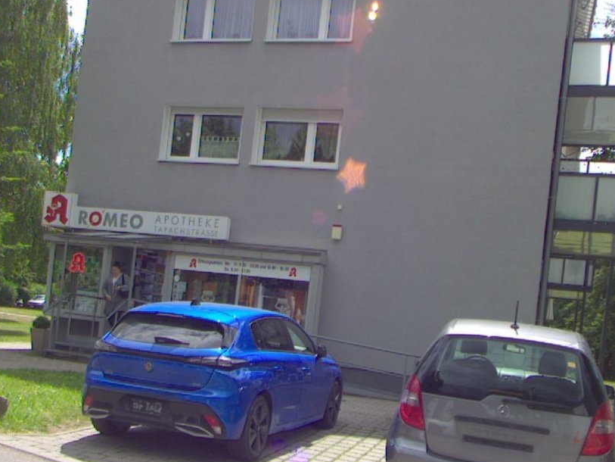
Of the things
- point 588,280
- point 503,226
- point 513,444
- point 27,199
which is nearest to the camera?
point 513,444

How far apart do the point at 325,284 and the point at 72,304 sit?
5552 millimetres

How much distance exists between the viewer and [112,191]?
1835 cm

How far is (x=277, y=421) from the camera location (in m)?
7.59

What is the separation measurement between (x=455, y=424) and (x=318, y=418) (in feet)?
12.3

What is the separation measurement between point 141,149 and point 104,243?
3236mm

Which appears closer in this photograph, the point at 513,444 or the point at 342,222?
the point at 513,444

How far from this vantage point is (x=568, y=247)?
17.9 metres

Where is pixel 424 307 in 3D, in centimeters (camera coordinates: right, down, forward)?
(249, 156, 1585)

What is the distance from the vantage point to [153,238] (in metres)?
16.5

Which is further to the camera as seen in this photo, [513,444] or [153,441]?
[153,441]

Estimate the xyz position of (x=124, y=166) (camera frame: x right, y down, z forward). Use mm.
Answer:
(-4437, -1467, 18375)

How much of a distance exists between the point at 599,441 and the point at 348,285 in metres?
11.2

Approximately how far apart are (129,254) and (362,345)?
7.12m

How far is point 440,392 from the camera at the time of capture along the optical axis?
5.53m

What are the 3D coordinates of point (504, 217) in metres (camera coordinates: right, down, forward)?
(4.07, -0.24, 15.71)

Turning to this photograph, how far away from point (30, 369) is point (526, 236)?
32.5ft

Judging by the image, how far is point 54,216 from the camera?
18132mm

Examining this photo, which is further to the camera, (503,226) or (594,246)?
(594,246)

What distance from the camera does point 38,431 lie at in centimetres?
745

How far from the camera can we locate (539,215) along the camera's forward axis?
15.5m

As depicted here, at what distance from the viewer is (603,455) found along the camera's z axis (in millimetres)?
5176

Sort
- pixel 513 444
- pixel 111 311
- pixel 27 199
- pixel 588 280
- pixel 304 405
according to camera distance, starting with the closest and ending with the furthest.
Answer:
pixel 513 444 → pixel 304 405 → pixel 111 311 → pixel 27 199 → pixel 588 280
